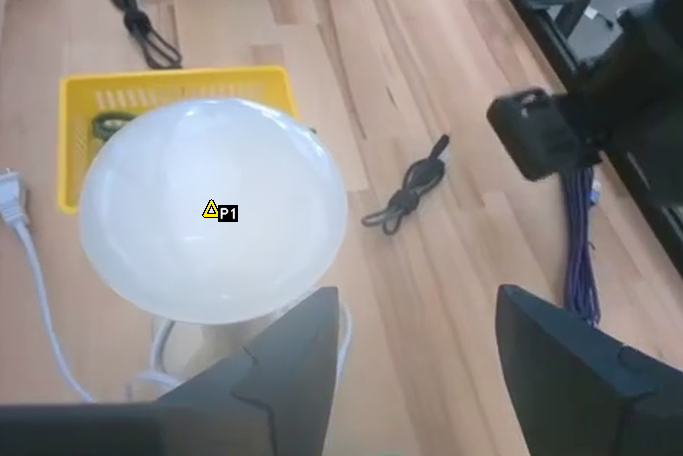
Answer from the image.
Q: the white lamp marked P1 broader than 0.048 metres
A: Yes.
